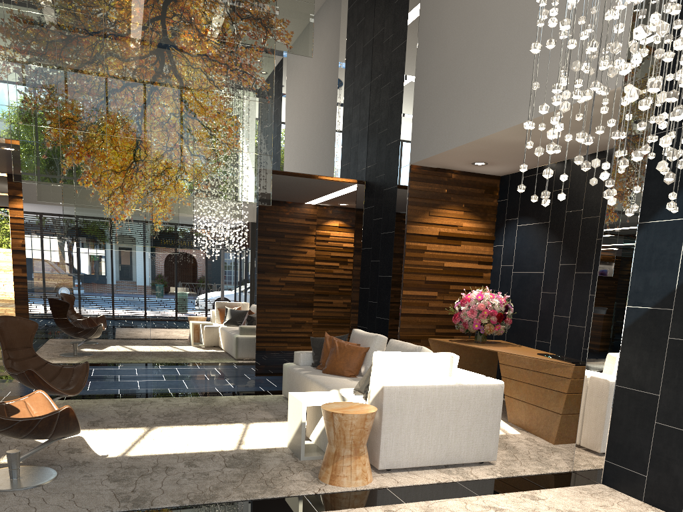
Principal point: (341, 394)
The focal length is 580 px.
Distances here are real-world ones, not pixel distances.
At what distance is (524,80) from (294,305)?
22.2ft

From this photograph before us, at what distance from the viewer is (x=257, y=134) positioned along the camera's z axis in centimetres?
666

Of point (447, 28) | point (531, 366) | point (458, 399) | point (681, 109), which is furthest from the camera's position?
point (447, 28)

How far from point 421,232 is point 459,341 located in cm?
147

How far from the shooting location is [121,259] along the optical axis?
7.25 meters

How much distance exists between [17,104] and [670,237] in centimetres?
608

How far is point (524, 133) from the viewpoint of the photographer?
5314 mm

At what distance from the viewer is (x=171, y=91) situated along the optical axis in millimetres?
6259

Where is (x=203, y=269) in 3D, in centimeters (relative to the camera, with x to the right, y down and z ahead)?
(-183, -166, 762)

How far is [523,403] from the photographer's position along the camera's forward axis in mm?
5756

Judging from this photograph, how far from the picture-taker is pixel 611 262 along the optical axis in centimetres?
411

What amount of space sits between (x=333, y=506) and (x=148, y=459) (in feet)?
5.12

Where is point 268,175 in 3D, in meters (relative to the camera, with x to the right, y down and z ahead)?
(-0.86, -2.58, 6.79)

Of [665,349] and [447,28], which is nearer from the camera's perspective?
[665,349]

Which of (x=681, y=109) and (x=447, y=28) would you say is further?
(x=447, y=28)

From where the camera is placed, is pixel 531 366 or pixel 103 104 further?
pixel 103 104

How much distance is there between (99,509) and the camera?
3346mm

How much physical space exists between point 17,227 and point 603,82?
347 inches

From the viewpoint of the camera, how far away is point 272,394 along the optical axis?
22.8ft

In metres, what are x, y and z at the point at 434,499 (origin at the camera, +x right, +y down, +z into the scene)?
(0.61, 0.69, 3.79)

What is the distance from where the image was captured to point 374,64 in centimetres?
780

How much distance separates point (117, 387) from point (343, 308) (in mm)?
5588

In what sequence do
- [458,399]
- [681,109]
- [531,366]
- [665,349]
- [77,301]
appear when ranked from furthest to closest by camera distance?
[77,301] > [531,366] > [458,399] > [665,349] > [681,109]
